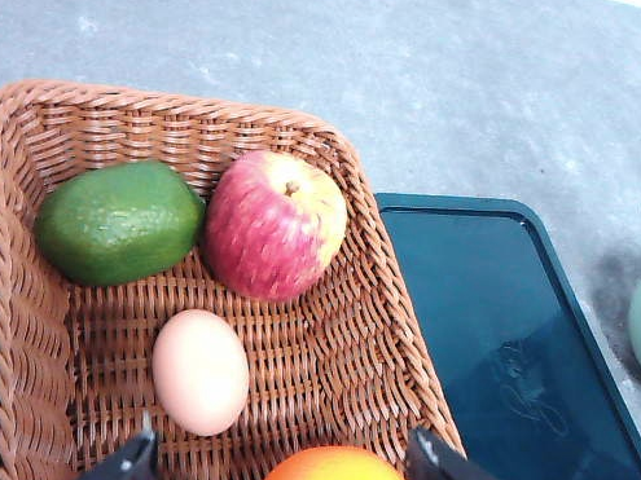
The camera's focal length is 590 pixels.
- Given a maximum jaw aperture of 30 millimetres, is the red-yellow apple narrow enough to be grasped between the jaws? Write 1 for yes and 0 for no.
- 0
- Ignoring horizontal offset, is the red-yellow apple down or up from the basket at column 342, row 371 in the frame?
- up
